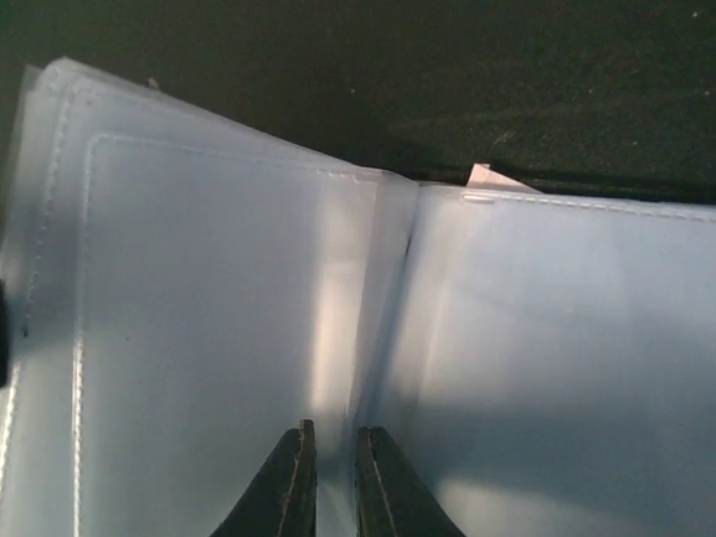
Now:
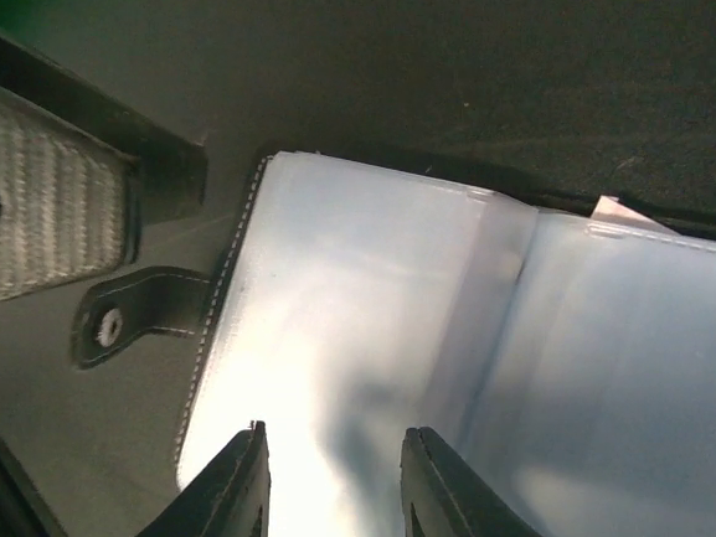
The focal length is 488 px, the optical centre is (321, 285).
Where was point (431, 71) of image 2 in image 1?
[320, 61]
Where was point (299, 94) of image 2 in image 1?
[199, 92]
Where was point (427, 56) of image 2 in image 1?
[316, 47]
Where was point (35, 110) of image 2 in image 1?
moved
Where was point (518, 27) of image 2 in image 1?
[397, 14]
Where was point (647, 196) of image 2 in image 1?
[521, 168]
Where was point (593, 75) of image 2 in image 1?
[467, 55]
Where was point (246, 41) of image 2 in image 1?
[146, 43]
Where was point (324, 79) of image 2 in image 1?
[221, 76]
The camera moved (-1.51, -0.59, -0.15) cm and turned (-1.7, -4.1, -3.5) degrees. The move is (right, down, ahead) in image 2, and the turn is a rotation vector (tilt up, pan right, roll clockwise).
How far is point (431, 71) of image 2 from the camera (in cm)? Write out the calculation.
Same point in image 1: (320, 61)
Lens distortion: small
Without the rotation = (320, 61) rotated by (1.7, 4.1, 3.5) degrees = (370, 44)
Shift in x = 370 − 431 = -61 px
Pixels from centre = 370 − 321 = 49 px
Depth = (focal length × move right − pixels from centre × move ahead) / shift = (488 × (-1.51) − 49 × (-0.15)) / (-61) = (-736.88 − (-7.35)) / (-61) = -729.53 / (-61) = 12.0 cm
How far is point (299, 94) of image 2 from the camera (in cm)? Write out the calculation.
Same point in image 1: (199, 92)
Lens distortion: small
Without the rotation = (199, 92) rotated by (1.7, 4.1, 3.5) degrees = (247, 72)
Shift in x = 247 − 299 = -52 px
Pixels from centre = 247 − 321 = -74 px
Depth = (focal length × move right − pixels from centre × move ahead) / shift = (488 × (-1.51) − (-74) × (-0.15)) / (-52) = (-736.88 − 11.1) / (-52) = -747.98 / (-52) = 14.4 cm
